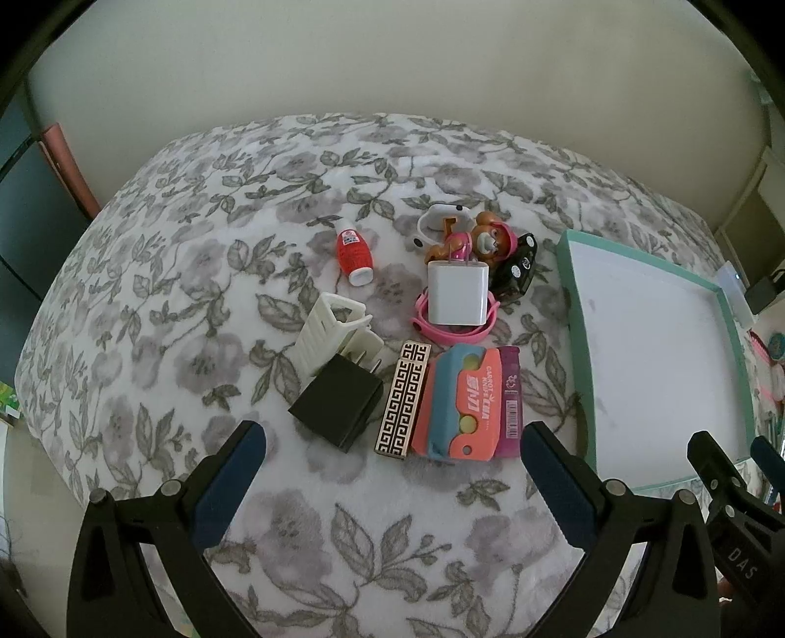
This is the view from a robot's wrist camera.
Which is horizontally closer to the image's right edge, the red bottle seen at (354, 252) or the toy dog?
the toy dog
Claim one: the black toy car sits left of the black charger seen at (339, 408). Claim two: the black toy car sits right of the black charger seen at (339, 408). Which claim is false, the first claim or the second claim?
the first claim
To touch the black charger seen at (339, 408) and then the toy dog, should the gripper travel to the left or right?
right
If the black toy car and the red bottle seen at (354, 252) traded places, would the red bottle seen at (354, 252) then be on the left or right of the black toy car in the photo?
right
